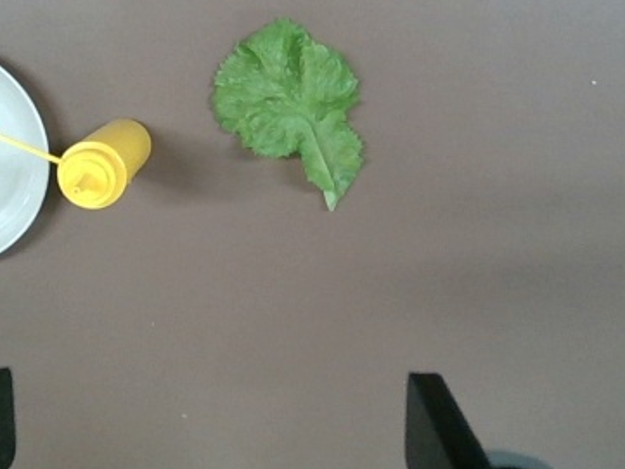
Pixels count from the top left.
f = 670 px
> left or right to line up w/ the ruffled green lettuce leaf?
Right
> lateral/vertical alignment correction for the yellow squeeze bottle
90 mm to the left, 15 mm up
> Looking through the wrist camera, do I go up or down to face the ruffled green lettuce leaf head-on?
Up
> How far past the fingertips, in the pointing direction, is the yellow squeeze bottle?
287 mm
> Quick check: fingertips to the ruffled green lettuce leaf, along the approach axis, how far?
418 mm
